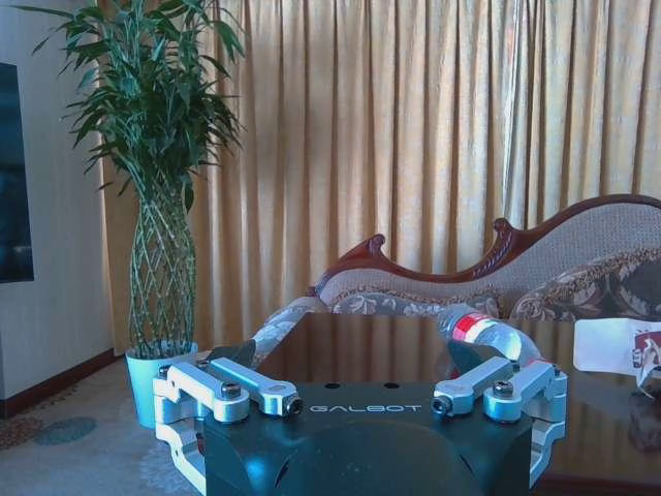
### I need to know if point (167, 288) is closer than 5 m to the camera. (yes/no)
Yes.

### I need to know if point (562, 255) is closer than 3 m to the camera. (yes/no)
Yes.

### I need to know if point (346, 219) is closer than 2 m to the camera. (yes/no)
No.

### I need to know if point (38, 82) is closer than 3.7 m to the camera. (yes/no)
Yes.

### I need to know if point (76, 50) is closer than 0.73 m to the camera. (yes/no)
No.

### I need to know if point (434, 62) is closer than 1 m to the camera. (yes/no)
No.

